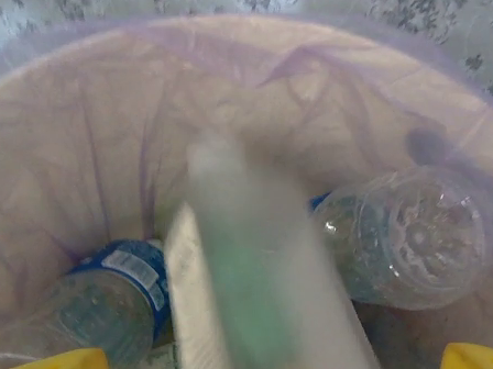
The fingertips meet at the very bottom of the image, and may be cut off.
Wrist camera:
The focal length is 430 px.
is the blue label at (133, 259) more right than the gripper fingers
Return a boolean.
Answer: False
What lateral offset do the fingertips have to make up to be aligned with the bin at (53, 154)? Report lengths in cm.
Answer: 9.8 cm left
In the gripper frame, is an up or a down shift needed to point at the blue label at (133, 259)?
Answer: Down
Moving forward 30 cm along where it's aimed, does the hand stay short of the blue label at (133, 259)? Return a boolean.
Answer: False
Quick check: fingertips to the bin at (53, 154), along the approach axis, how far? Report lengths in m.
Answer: 0.114 m
